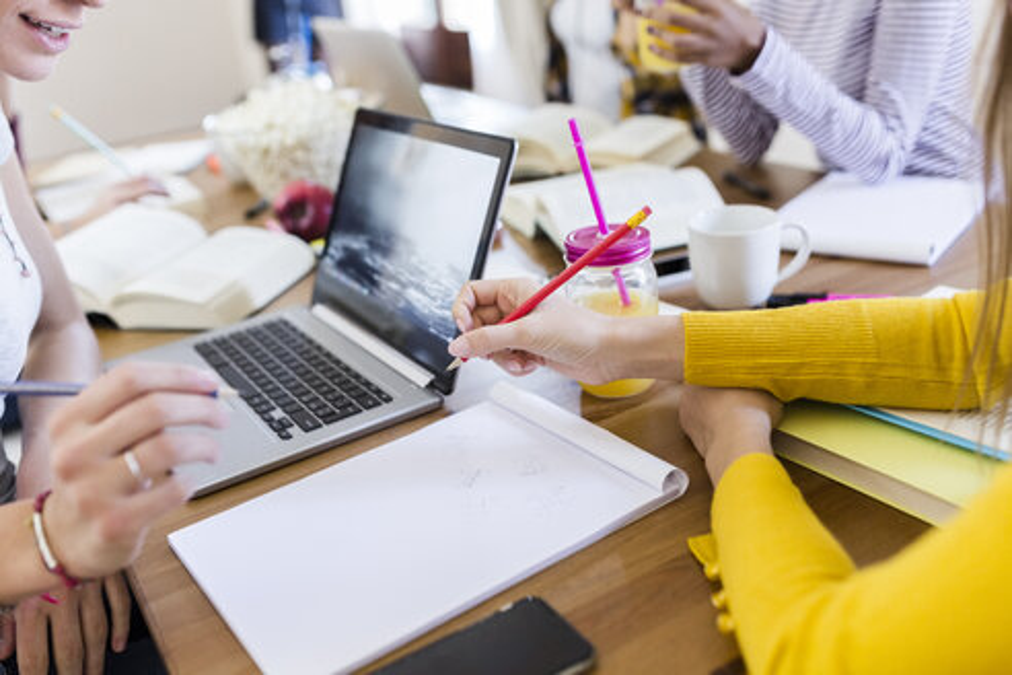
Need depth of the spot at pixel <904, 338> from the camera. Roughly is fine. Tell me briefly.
Roughly 879 mm from the viewpoint.
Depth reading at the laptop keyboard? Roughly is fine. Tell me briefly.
Depth: 1045 mm.
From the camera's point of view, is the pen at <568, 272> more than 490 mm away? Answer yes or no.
yes
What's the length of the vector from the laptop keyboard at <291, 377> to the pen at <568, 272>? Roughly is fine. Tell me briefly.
The distance is about 273 mm.
